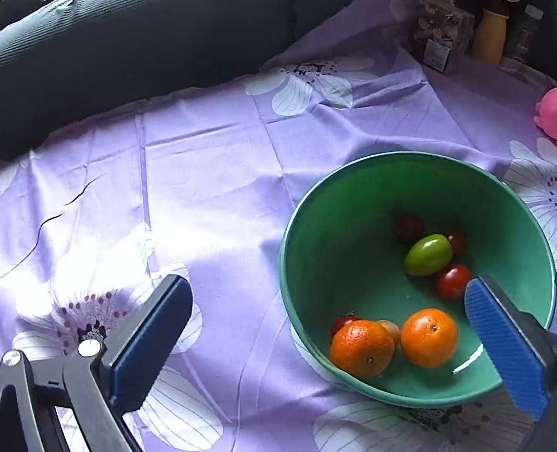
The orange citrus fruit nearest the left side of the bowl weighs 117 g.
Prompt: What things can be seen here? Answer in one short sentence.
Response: A bowl holding two orange citrus fruits and some small red and green fruits sits on a flowered cloth, with a few items in the background.

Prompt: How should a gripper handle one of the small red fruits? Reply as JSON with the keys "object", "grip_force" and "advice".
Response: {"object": "small red fruit", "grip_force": "low", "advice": "Close the fingers slowly and stop at light contact so the skin isn't crushed."}

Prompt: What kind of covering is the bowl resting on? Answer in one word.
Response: Tablecloth

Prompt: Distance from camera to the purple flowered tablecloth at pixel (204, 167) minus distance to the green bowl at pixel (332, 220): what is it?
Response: The purple flowered tablecloth at pixel (204, 167) sits 10.2 centimetres further back.

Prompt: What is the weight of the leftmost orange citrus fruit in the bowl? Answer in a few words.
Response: It weighs 117 g.

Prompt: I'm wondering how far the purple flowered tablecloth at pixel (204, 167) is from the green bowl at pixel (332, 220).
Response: Straight line: 18.3 centimetres.

